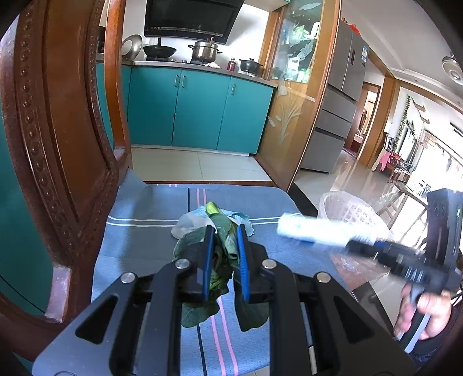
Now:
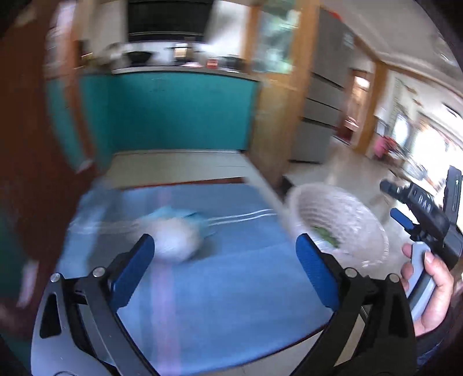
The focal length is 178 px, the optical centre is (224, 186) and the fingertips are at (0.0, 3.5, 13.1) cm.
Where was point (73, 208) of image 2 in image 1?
[114, 197]
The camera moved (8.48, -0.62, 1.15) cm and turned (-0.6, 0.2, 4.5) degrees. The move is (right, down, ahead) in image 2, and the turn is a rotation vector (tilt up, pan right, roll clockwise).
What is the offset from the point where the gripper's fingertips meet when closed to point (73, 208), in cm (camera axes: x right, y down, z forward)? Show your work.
Match in image 1: (114, 197)
Lens distortion: too large to triangulate
Depth ≈ 21.7 cm
Right of the camera ≈ -25.1 cm
Down from the camera ≈ 3.6 cm
From the fingertips = (right, down, depth) − fingertips = (-25.1, 3.6, 21.7) − (0.0, 3.5, 13.1) = (-25.1, 0.1, 8.6) cm
Is that point where the fingertips would close? no
